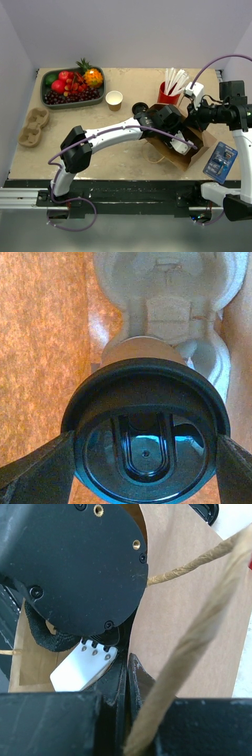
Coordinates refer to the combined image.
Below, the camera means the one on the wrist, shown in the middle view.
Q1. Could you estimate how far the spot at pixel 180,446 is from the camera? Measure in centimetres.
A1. 14 centimetres

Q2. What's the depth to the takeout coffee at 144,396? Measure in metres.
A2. 0.13 metres

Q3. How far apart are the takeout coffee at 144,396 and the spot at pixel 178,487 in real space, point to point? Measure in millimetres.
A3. 53 millimetres

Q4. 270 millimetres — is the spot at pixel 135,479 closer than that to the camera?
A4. yes

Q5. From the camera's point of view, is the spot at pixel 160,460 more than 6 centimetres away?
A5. yes

